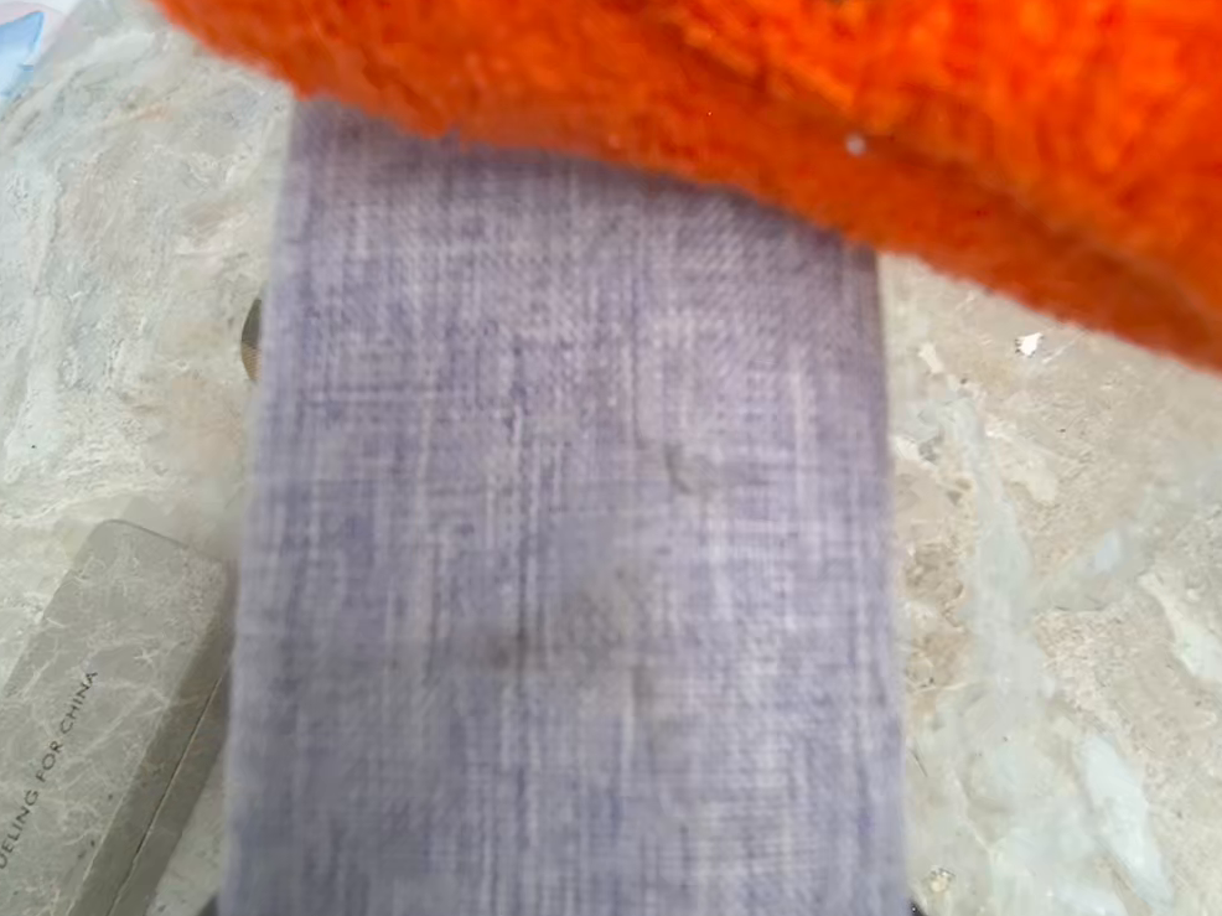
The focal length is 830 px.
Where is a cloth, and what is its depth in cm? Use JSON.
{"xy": [567, 876], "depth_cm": 6.4}
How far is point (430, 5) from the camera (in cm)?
6.5
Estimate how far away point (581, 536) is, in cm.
6.8
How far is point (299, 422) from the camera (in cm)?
7.5
